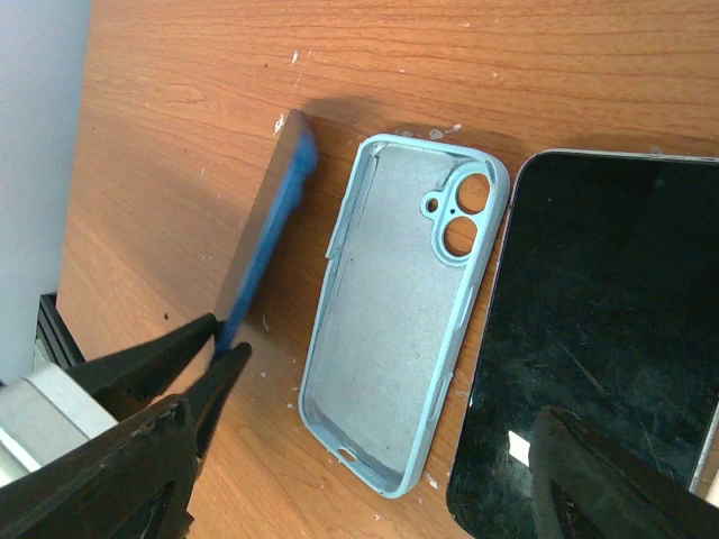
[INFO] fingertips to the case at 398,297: 10.4cm
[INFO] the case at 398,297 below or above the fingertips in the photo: above
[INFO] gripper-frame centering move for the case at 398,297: right: 1.5cm, then down: 3.0cm
